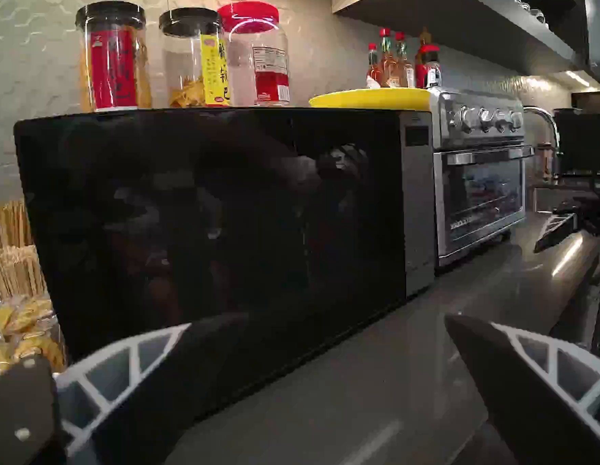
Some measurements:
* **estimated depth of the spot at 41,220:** 24 cm
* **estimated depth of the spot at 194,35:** 48 cm
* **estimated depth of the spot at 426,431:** 28 cm
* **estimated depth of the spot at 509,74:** 150 cm
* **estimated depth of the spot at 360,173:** 42 cm
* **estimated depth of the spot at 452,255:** 59 cm
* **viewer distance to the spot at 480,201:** 63 cm
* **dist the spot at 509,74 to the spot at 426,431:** 185 cm
